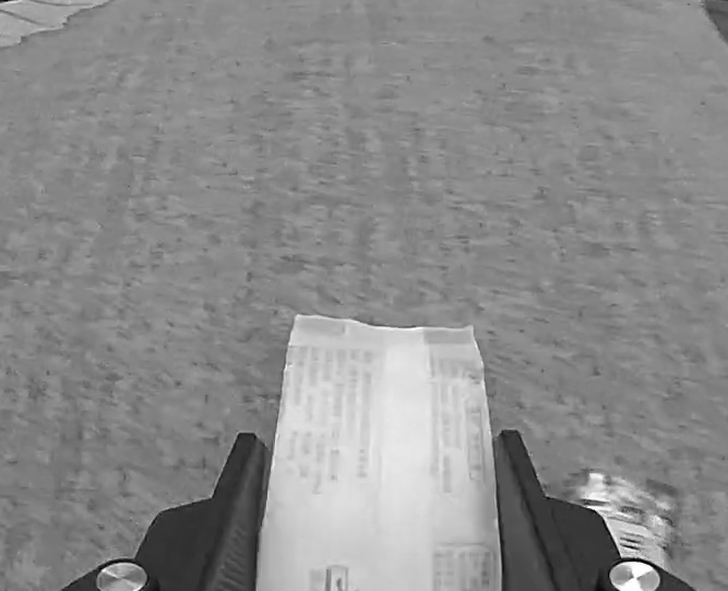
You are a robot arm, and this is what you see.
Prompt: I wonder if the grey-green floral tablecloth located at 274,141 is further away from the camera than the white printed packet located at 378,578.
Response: Yes

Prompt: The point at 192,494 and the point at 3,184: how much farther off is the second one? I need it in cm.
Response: 5.0 cm

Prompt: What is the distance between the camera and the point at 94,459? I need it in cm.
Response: 13.0 cm

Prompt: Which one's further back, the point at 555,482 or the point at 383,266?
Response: The point at 383,266

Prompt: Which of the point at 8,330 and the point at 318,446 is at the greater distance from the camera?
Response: The point at 8,330

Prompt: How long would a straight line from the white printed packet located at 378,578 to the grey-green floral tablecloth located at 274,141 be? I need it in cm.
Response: 12.5 cm

